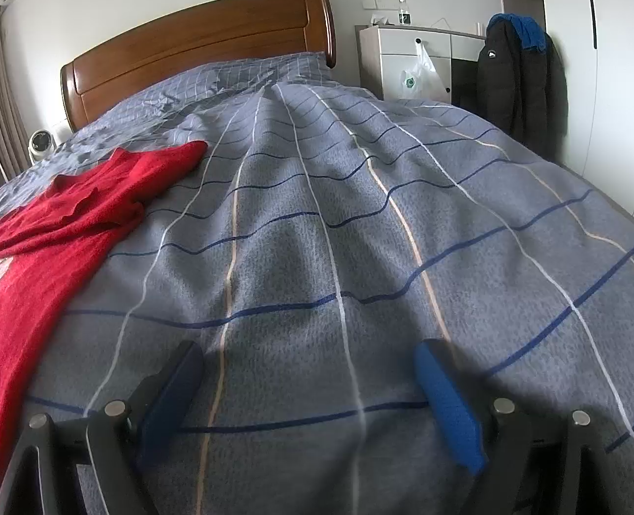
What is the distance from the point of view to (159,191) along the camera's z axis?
224 mm

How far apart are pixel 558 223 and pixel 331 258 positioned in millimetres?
116

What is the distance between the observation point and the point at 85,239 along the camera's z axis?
17.1cm

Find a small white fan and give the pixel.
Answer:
(40, 144)

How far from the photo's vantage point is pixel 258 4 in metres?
1.233

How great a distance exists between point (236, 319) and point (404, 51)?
155.8 cm

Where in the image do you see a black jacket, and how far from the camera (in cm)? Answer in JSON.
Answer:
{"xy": [519, 82], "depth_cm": 109.2}

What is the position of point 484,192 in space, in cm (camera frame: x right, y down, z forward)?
(9.5, -3.7, 15.1)

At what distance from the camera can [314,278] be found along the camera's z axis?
0.403 ft

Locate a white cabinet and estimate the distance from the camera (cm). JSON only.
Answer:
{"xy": [406, 52], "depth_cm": 119.5}

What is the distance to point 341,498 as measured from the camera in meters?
0.060

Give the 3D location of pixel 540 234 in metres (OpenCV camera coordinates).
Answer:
(0.105, -0.011, 0.115)

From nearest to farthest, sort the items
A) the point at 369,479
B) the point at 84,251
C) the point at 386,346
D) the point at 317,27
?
the point at 369,479 → the point at 386,346 → the point at 84,251 → the point at 317,27

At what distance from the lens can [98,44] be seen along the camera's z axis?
117.0 cm

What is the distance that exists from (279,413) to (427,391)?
0.045 m

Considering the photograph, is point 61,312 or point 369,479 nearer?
point 369,479

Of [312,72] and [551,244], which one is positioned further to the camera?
[312,72]

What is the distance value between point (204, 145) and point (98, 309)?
0.223 metres

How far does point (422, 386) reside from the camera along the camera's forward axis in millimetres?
87

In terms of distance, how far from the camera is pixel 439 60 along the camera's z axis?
3.991ft
